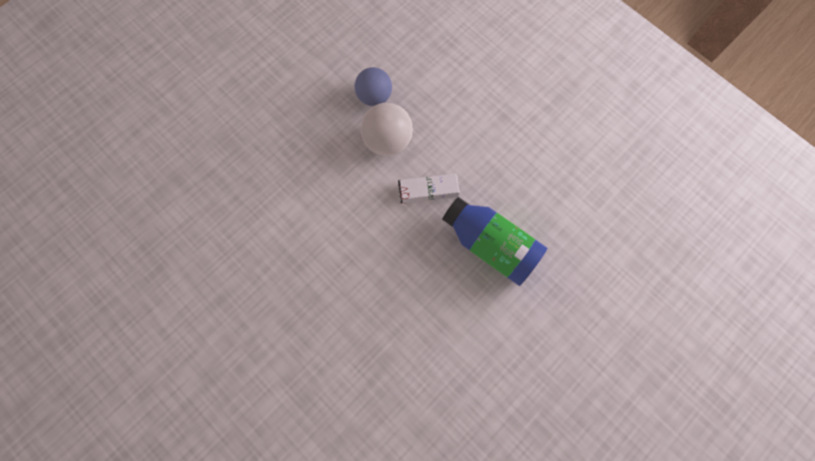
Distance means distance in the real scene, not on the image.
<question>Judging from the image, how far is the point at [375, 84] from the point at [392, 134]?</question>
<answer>2.7 inches.</answer>
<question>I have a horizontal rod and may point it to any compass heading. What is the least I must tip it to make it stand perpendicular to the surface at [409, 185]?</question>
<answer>90 deg.</answer>
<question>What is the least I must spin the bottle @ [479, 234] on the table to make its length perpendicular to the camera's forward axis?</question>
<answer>37 deg.</answer>
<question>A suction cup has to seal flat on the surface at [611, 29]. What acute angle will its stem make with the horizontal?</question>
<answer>90 deg.</answer>
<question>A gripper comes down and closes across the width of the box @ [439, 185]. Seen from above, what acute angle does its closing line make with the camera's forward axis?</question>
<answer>7 deg.</answer>
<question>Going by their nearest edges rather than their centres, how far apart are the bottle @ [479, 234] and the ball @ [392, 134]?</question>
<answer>3.2 inches.</answer>
